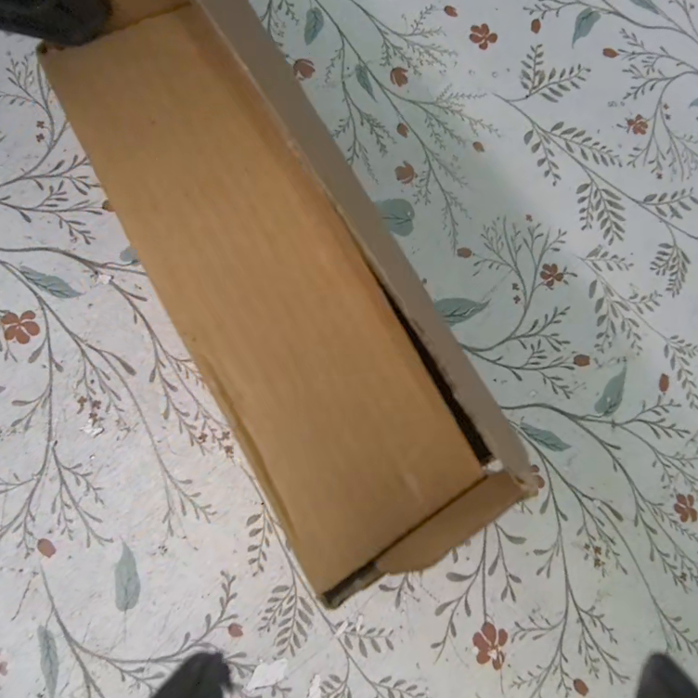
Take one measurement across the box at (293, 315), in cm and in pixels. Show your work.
Real size ≈ 15.4 cm
Edge pixels: (111, 18), (442, 556)
Size in the image = sqrt((442 - 111)^2 + (556 - 18)^2) = 632 px
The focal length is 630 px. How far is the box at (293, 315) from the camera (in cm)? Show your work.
Distance = focal length * real size / size in the image = 630 * 15.4 / 632 = 15.4 cm
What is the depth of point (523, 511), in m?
0.32
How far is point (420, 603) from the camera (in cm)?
29.7
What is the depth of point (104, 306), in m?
0.29
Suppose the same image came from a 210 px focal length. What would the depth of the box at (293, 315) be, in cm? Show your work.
Distance = focal length * real size / size in the image = 210 * 15.4 / 632 = 5.1 cm
